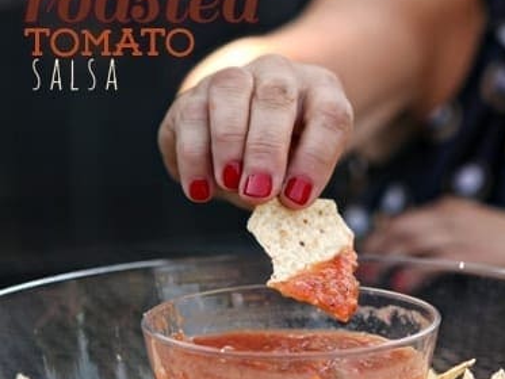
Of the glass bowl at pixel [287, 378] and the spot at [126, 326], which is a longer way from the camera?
The spot at [126, 326]
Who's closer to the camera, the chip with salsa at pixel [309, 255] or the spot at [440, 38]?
The chip with salsa at pixel [309, 255]
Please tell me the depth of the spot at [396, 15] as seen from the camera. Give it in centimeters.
Around 148cm
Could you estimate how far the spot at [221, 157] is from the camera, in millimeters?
Around 755mm
